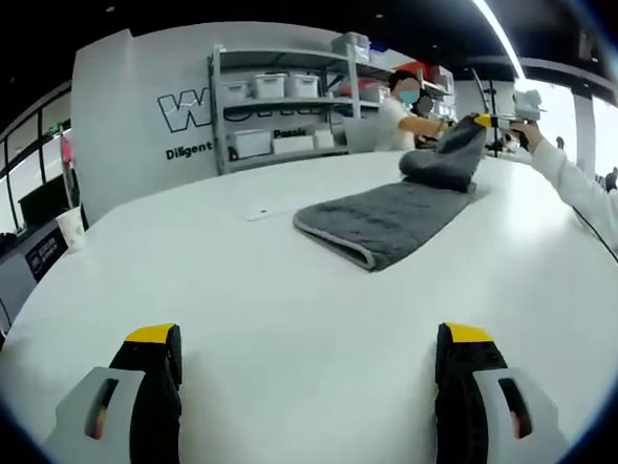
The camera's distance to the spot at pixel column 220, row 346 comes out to 12.1 cm.
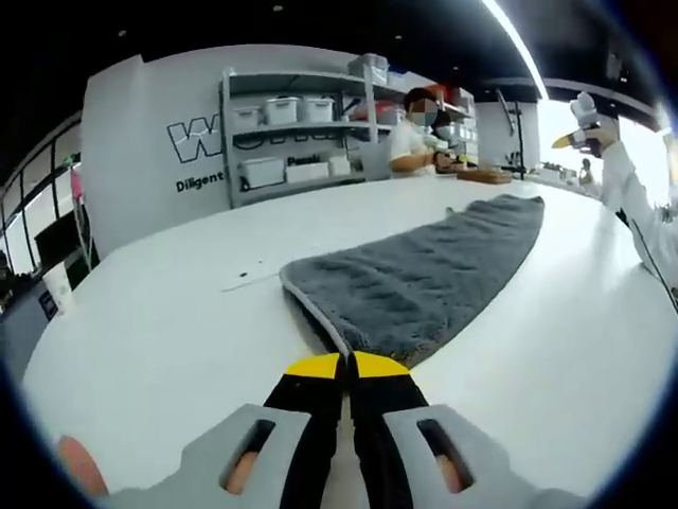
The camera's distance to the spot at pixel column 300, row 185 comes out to 208.8 cm.
